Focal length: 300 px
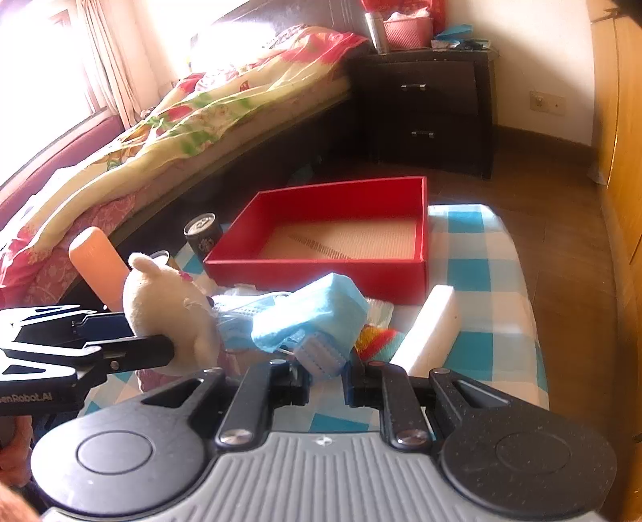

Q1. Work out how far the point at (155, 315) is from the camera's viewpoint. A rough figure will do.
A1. 15 centimeters

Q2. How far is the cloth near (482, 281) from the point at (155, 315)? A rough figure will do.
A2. 33 centimeters

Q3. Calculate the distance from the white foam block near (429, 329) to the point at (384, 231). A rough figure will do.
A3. 23 centimeters

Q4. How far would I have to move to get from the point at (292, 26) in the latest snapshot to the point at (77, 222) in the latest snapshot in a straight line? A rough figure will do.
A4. 140 centimeters

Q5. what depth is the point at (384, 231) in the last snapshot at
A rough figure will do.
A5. 44 centimeters

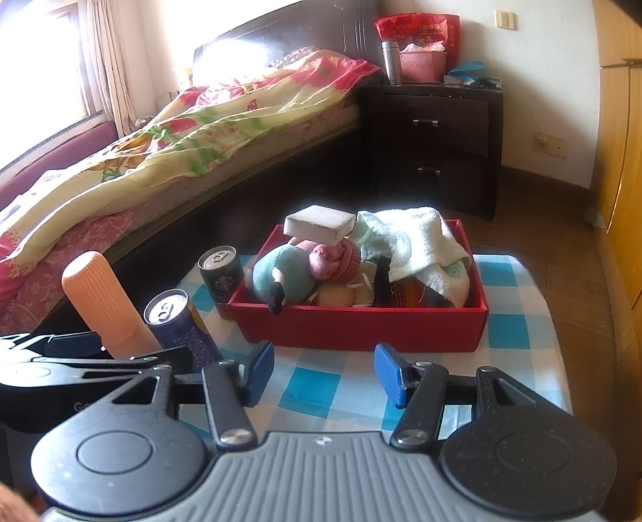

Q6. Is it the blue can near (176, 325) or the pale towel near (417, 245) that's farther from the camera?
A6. The pale towel

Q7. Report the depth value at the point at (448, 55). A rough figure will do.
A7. 90 centimeters

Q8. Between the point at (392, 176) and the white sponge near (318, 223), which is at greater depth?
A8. The point at (392, 176)

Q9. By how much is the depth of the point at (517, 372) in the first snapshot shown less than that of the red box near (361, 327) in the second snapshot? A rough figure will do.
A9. 7 centimeters

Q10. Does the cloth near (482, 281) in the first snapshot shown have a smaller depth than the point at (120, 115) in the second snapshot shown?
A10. Yes

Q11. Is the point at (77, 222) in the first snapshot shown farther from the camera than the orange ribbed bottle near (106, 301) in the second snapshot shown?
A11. Yes

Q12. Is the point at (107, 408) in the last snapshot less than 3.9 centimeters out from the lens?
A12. No

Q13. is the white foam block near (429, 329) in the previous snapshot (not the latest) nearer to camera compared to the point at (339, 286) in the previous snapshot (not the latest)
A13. No

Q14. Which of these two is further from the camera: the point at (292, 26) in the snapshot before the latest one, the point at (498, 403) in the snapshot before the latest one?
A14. The point at (292, 26) in the snapshot before the latest one

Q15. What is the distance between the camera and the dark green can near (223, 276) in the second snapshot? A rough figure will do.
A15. 36 centimeters

